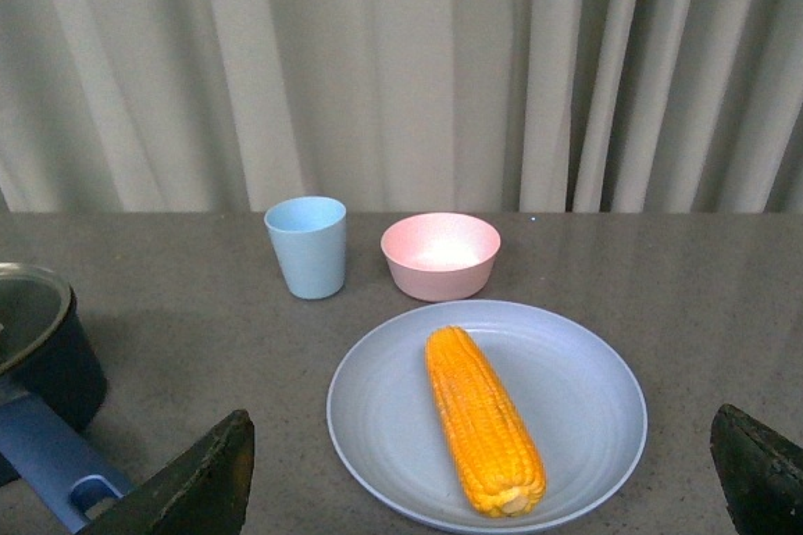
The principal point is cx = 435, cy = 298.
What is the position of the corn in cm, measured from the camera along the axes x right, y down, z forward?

(3.6, 9.5, 33.6)

